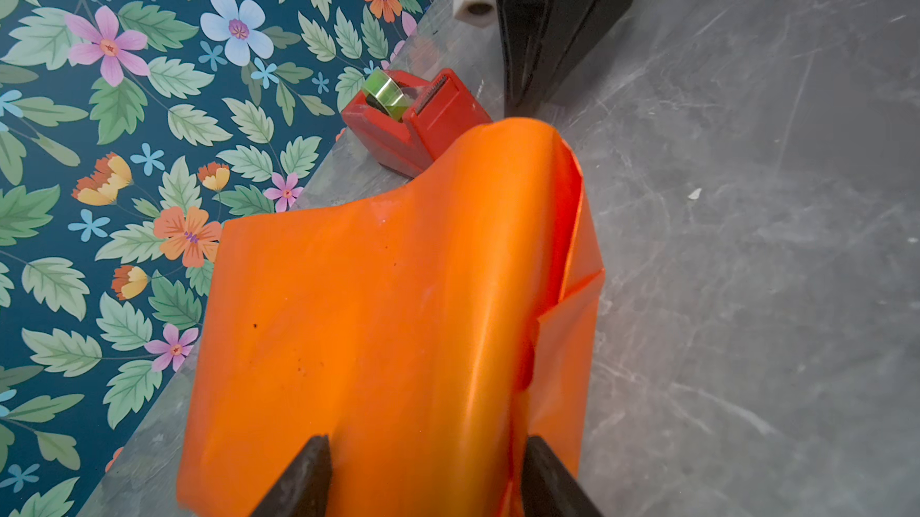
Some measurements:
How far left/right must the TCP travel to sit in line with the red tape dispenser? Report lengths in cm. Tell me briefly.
Best guess: 1.6 cm to the left.
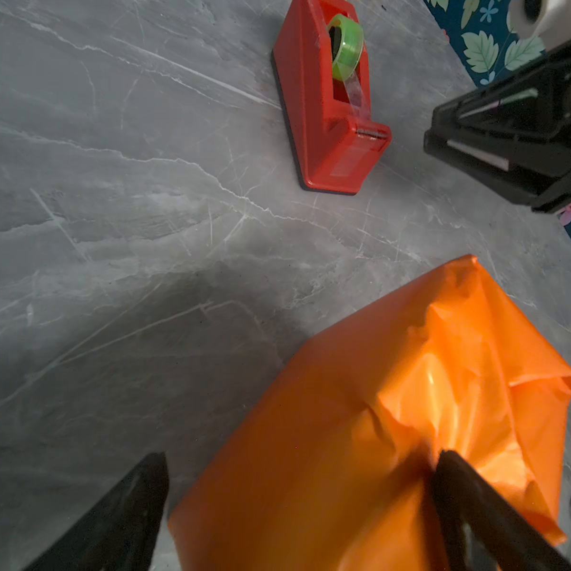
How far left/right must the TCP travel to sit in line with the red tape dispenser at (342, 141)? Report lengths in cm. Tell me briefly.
Best guess: 2.7 cm to the right.
